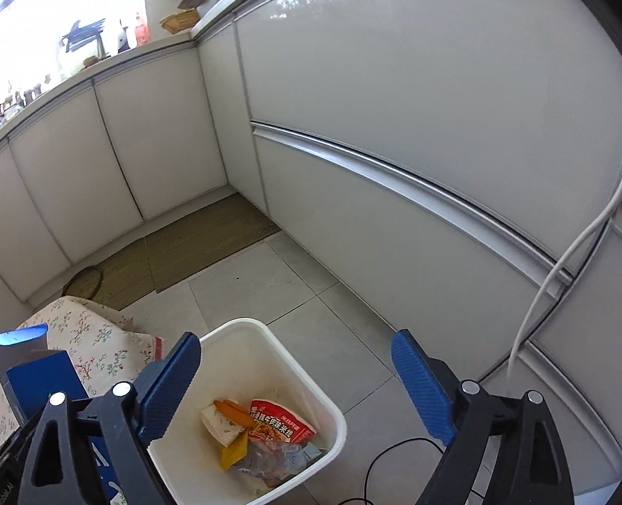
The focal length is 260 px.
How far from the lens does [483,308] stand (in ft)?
0.942

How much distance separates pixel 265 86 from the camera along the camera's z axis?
0.482 metres

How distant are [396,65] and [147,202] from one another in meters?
1.005

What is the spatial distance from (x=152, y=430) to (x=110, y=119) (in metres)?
1.022

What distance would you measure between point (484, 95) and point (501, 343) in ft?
1.010

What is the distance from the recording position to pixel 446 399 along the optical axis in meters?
0.064

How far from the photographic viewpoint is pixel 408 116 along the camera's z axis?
26.9 cm

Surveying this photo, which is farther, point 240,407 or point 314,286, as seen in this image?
point 314,286

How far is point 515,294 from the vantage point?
0.235 m

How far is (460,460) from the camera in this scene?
3.9cm

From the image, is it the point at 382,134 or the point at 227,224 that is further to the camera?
the point at 227,224

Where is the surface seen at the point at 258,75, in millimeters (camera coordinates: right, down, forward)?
(-111, -403, 478)

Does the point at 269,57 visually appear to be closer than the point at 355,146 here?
No

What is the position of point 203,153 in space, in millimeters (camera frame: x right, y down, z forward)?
(-430, -409, 937)

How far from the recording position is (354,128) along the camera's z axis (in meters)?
0.352

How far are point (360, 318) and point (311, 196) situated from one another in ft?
1.063

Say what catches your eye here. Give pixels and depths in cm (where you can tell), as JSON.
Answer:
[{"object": "white cable", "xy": [554, 273]}, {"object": "tiled floor", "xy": [259, 281], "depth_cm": 75.6}, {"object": "bin", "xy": [252, 369], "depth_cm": 39.8}, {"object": "black cable", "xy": [366, 479]}]

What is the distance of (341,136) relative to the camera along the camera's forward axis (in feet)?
1.262
